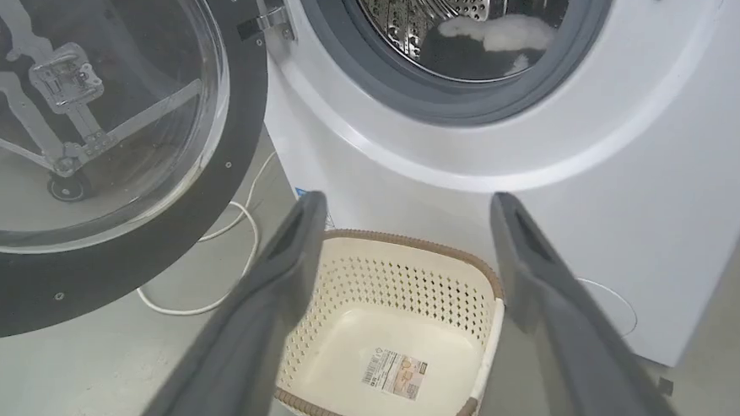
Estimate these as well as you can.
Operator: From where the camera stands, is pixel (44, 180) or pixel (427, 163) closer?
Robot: Looking at pixel (44, 180) and pixel (427, 163), what sits nearer the lens is pixel (44, 180).
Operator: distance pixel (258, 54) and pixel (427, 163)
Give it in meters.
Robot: Pixel (258, 54) and pixel (427, 163) sit about 0.248 metres from each other.
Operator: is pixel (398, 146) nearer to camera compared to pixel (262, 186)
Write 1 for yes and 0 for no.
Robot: 1
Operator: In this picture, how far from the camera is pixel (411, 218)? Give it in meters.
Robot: In camera coordinates, pixel (411, 218) has a depth of 0.597 metres.
